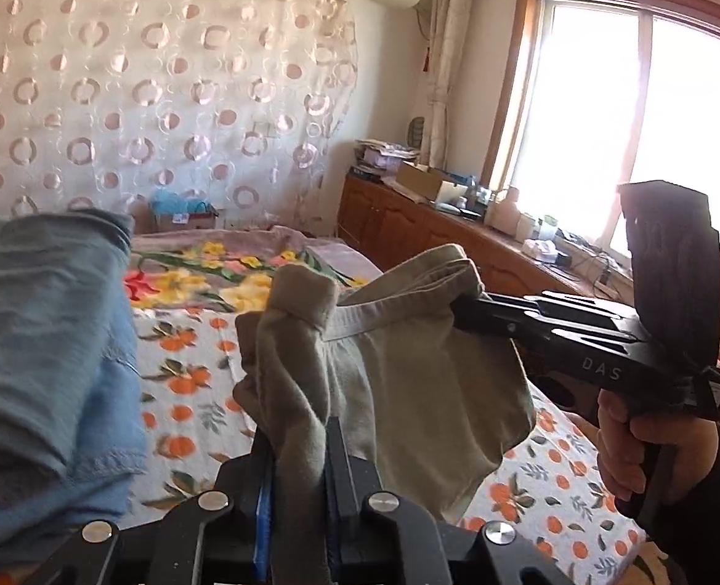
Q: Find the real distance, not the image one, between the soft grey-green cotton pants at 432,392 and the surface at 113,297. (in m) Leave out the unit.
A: 0.210
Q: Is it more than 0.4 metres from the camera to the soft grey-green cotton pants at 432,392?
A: no
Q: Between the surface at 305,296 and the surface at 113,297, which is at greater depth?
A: surface at 113,297
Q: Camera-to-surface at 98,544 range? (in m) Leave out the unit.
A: 0.048
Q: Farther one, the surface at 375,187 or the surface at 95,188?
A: surface at 375,187
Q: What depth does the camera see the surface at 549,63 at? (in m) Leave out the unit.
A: 1.698
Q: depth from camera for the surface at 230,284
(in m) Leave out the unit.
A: 1.086
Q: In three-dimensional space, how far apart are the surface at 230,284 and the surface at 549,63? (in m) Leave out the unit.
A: 2.081
